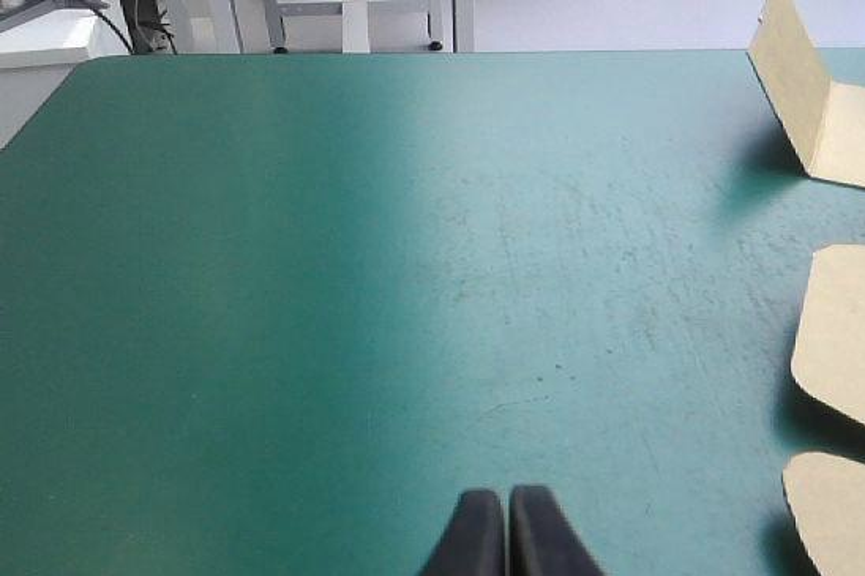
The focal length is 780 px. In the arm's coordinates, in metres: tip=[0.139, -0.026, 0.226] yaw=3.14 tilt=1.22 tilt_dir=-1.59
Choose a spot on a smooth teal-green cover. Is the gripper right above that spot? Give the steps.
Smooth teal-green cover: pixel (316, 317)
Going straight down, the gripper lands: below the image
Offset right in the image: about -0.091 m
Offset up in the image: about 0.266 m
Image right, in the arm's axes = (cos(yaw), sin(yaw)) = (cos(3.14), sin(3.14)) = (-1.000, 0.002)
Image up, in the arm's axes = (-sin(yaw), cos(yaw)) = (-0.002, -1.000)
Move = offset right * image right + offset up * image up = -0.091 * (-1.000, 0.002) + 0.266 * (-0.002, -1.000) = (0.090, -0.266) m
Target = tip + move = (0.139, -0.026) + (0.090, -0.266) = (0.229, -0.292) m
Length of the move = sqrt(0.090^2 + (-0.266)^2) = 0.281 m
Lined up (within 0.02 m)? 0.281 >= 0.02, so no
